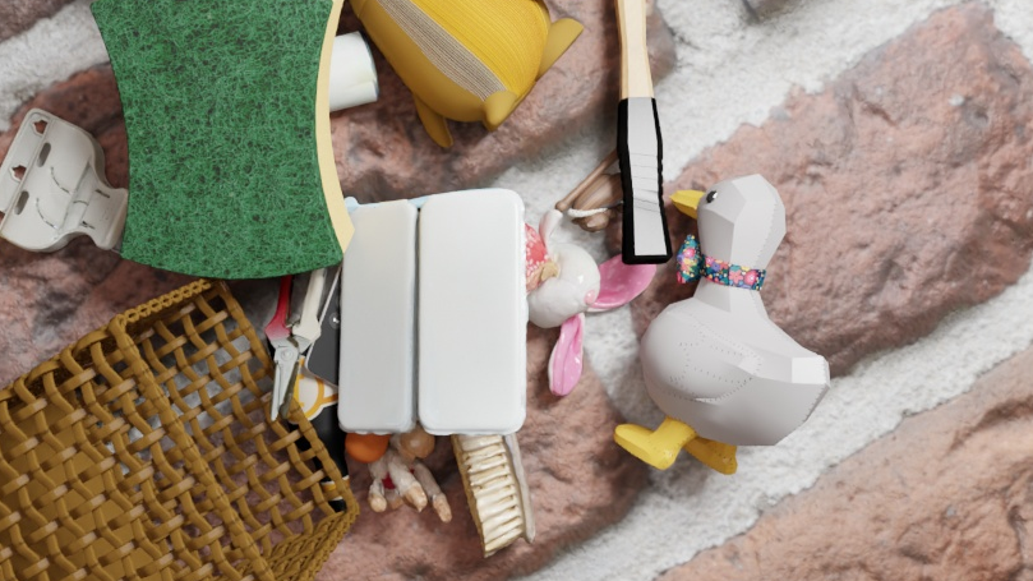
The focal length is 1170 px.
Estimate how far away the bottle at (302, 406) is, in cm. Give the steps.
Edge pixels: (275, 314), (345, 477)
Actual size parallel to the image plane ≈ 16.4 cm
Apparent size = √((345 − 275)² + (477 − 314)²) = 177 px
Distance from the camera = focal length × actual size / apparent size = 1170 × 16.4 / 177 = 108.4 cm
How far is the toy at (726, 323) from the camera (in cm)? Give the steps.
Edge pixels: (743, 177), (669, 467)
Actual size parallel to the image plane ≈ 26.4 cm
Apparent size = √((743 − 669)² + (467 − 177)²) = 299 px
Distance from the camera = focal length × actual size / apparent size = 1170 × 26.4 / 299 = 103.3 cm
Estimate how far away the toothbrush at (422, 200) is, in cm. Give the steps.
Edge pixels: (344, 199), (506, 191)
Actual size parallel to the image plane ≈ 15.4 cm
Apparent size = √((506 − 344)² + (199 − 191)²) = 162 px
Distance from the camera = focal length × actual size / apparent size = 1170 × 15.4 / 162 = 111.2 cm
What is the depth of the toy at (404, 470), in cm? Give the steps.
Edge pixels: (417, 428), (417, 511)
Actual size parallel to the image plane ≈ 7.7 cm
Apparent size = 511 − 428 = 83 px
Distance from the camera = focal length × actual size / apparent size = 1170 × 7.7 / 83 = 108.5 cm
